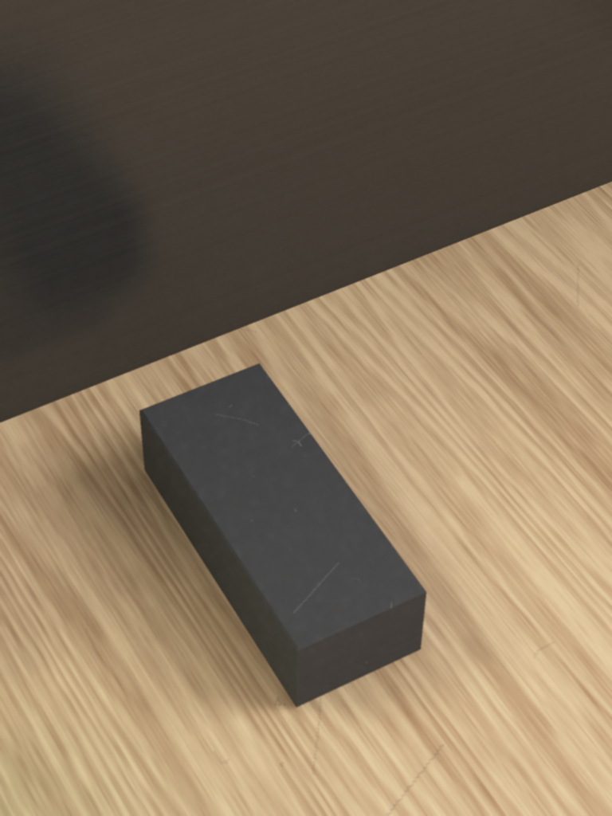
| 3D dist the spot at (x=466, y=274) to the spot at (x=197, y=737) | 0.193 m. |
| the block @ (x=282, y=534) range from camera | 0.481 m. |
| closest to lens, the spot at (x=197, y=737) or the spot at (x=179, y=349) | The spot at (x=197, y=737). |
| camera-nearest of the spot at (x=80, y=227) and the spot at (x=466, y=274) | The spot at (x=80, y=227). |
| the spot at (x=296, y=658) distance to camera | 0.459 m. |
